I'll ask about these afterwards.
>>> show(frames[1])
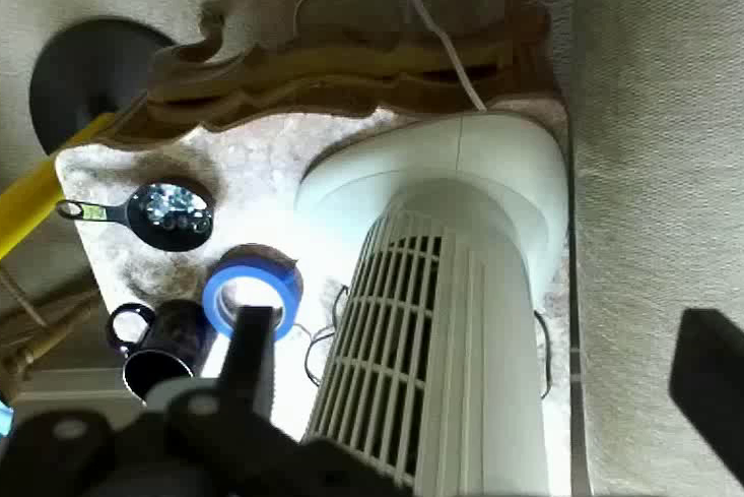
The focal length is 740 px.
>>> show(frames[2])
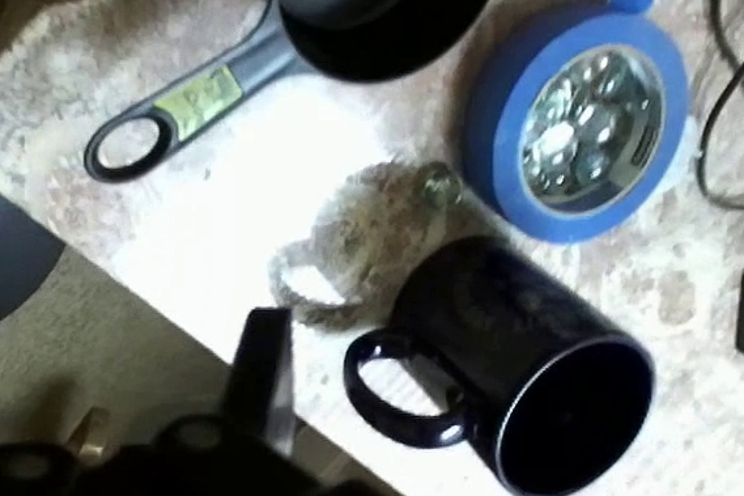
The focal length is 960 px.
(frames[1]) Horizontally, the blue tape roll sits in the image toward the left.
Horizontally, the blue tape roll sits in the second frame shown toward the right.
